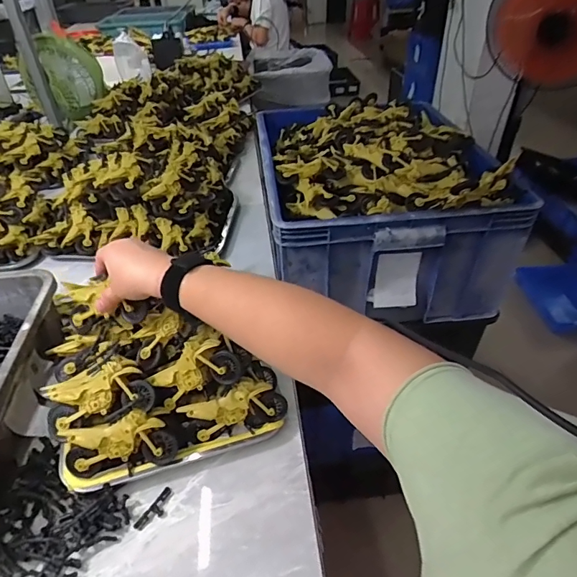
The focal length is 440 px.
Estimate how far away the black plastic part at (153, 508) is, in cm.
46.2
